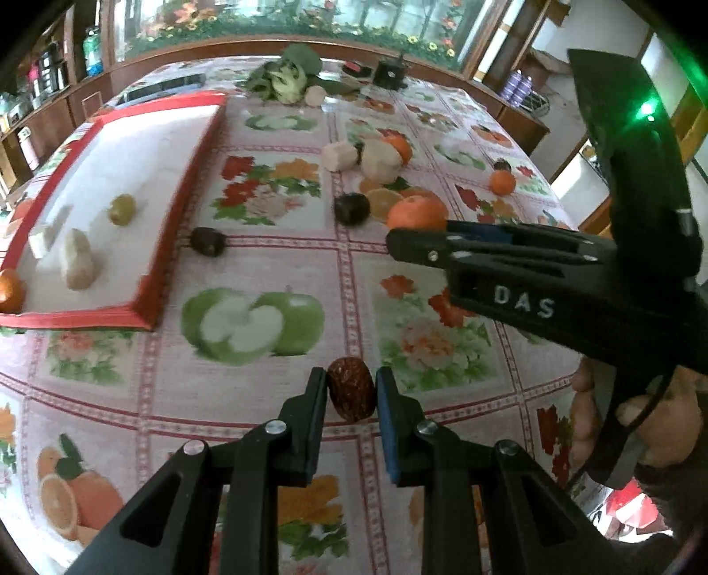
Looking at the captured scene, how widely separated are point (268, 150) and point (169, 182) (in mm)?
101

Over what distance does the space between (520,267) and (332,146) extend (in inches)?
7.90

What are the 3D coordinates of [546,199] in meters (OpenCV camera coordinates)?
(0.305, -0.164, 0.318)

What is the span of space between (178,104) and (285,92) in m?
0.143

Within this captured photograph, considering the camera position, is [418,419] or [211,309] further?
[211,309]

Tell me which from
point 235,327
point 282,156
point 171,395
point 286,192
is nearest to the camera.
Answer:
point 171,395

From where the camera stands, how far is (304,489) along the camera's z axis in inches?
4.43

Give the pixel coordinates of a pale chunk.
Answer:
(78, 261)

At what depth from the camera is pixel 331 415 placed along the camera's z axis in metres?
0.135

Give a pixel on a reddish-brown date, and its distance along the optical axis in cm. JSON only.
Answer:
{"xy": [351, 388], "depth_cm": 10.9}

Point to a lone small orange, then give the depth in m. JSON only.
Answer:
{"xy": [502, 182], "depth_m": 0.272}

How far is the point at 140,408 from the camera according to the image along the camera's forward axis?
0.358 ft

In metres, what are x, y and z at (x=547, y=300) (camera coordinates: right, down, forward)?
(0.057, -0.001, 0.063)

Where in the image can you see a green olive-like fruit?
[122,209]

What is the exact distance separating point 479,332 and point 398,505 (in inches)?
5.20

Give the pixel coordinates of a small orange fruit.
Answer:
(10, 290)

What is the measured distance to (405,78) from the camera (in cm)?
47.2

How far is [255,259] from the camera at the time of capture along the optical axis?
170mm

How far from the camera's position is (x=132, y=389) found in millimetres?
112

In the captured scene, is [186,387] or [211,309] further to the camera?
[211,309]

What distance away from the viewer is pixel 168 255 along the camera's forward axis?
14.7cm

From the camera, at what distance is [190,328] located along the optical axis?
0.456 feet

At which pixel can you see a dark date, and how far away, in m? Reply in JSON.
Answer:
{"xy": [208, 241], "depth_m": 0.153}
